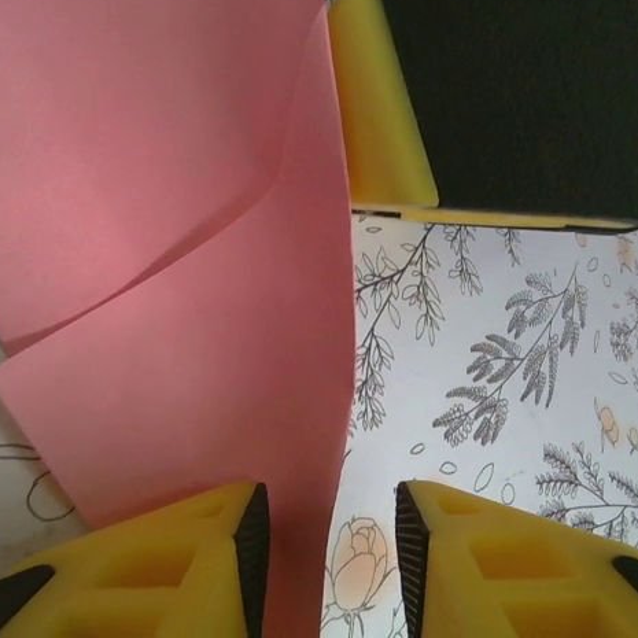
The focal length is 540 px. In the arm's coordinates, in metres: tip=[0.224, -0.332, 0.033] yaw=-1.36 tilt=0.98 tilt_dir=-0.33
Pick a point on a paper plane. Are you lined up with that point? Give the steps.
Paper plane: at (155, 254)
Where the gripper would land if lowered straight down: (295, 505)
Offset right in the image ≈ -0.030 m
Offset up in the image ≈ 0.046 m
Image right, in the arm's axes = (cos(yaw), sin(yaw)) = (cos(-1.36), sin(-1.36)) = (0.209, -0.978)
Image up, in the arm's axes = (-sin(yaw), cos(yaw)) = (0.978, 0.209)
Move = offset right × image right + offset up × image up = -0.030 × (0.209, -0.978) + 0.046 × (0.978, 0.209) = (0.039, 0.039) m
New position = tip + move = (0.224, -0.332) + (0.039, 0.039) = (0.263, -0.293) m
Length of the move = √(0.039² + 0.039²) = 0.055 m
Lined up (within 0.02 m)? 0.055 ≥ 0.02, so no
